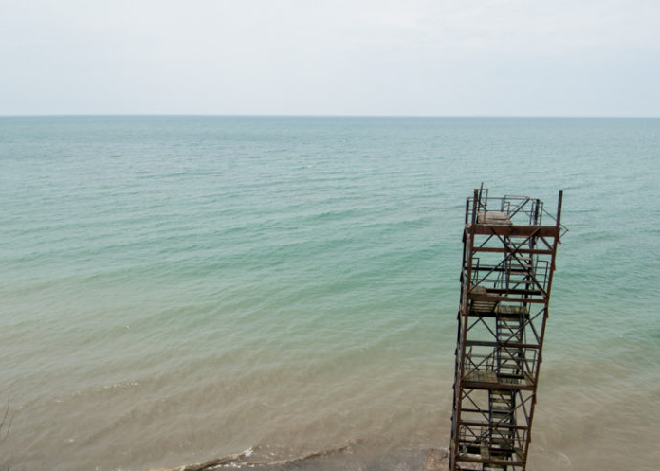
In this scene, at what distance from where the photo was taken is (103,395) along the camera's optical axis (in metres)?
27.6

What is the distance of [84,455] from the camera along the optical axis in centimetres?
2353

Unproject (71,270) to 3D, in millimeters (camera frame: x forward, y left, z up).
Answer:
(44694, 21415, -3133)

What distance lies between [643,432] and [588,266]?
872 inches

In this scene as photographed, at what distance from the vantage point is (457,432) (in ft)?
46.8

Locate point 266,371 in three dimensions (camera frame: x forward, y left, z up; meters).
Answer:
(29.18, 3.61, -7.96)

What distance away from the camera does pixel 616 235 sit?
5068 centimetres

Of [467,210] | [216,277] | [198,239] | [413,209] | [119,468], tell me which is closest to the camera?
[467,210]

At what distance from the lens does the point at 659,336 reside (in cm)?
3014

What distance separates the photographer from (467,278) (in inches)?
538

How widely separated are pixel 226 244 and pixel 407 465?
33876 millimetres

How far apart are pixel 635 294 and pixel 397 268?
19.2 meters

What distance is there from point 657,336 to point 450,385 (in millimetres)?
15237

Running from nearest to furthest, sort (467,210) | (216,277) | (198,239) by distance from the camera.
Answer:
(467,210) → (216,277) → (198,239)

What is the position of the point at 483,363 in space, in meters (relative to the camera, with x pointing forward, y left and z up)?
(17.39, -5.59, -4.68)

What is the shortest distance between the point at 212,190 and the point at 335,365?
53359 millimetres

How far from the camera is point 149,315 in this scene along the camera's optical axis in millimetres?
36263

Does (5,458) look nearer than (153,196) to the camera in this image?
Yes

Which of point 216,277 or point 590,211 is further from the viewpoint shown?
point 590,211

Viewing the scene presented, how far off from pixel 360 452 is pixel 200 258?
1136 inches

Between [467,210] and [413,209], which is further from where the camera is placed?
[413,209]

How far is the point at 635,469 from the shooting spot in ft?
66.2

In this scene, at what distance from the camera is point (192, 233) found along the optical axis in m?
54.3
